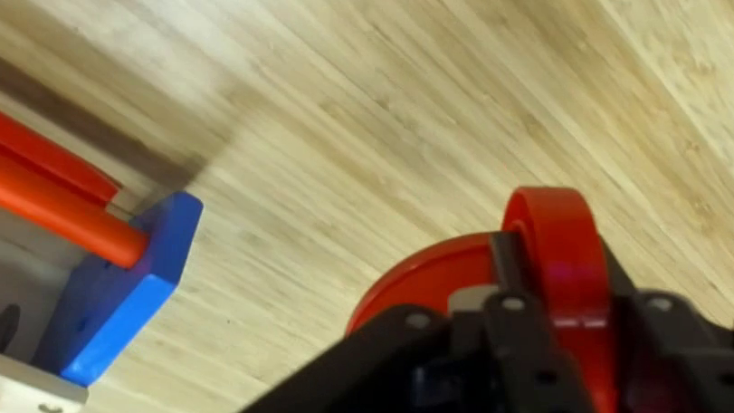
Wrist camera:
what is distance of point 292,215 to the camera
[cm] Round it. Return JSON. Answer: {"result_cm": 40}
Does point 69,209 lie beyond 20 cm of the camera? Return JSON. Answer: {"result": true}
When you look at this photo, can you tell me which of the two, point 538,404 or point 59,340, is positioned farther away from the camera that took it? Return JSON. Answer: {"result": "point 59,340"}
Between point 681,398 and point 490,81, what's closest to the camera? Return JSON. Answer: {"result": "point 681,398"}
i need the depth for point 265,19
[cm] Round it. Return JSON. Answer: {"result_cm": 31}
Point 265,19 and point 538,404: distance? [cm] Round it. Return JSON. Answer: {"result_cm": 26}
how far apart point 292,215 and point 681,398
[cm] Round it. Return JSON. Answer: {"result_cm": 32}
